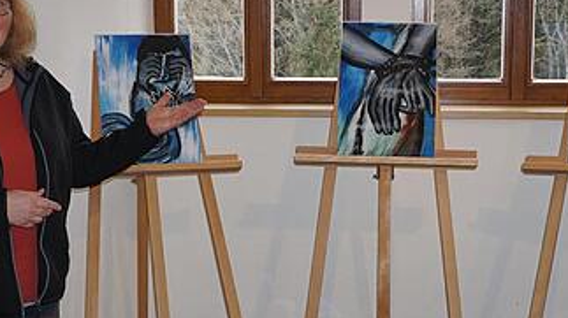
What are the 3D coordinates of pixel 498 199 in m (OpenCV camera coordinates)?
(0.88, 0.16, 3.17)

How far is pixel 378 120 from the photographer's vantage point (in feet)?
8.83

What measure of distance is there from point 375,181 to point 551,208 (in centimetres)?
80

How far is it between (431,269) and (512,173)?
1.70 ft

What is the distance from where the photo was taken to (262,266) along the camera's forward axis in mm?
3368

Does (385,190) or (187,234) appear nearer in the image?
(385,190)

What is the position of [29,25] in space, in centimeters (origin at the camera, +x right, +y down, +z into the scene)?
(-65, -35, 206)

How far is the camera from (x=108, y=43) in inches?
109

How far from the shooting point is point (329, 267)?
3313mm

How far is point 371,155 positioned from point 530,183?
84 centimetres

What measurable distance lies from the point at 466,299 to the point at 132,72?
163 cm

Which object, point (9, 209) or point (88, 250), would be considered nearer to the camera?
point (9, 209)

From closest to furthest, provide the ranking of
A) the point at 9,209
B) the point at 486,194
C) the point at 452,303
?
the point at 9,209
the point at 452,303
the point at 486,194

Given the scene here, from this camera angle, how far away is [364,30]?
2.68m

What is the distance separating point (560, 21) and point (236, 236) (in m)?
1.62

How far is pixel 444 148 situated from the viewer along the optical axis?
9.74ft

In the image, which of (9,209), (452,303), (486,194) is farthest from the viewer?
(486,194)

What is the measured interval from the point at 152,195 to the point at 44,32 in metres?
0.68

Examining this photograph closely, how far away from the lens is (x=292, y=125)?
326cm

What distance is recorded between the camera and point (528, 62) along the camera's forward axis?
10.5 ft

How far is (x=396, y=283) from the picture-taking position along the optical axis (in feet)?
10.7

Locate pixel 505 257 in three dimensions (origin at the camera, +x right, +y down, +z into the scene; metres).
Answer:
(0.91, 0.40, 3.19)

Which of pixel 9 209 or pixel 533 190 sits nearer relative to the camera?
pixel 9 209
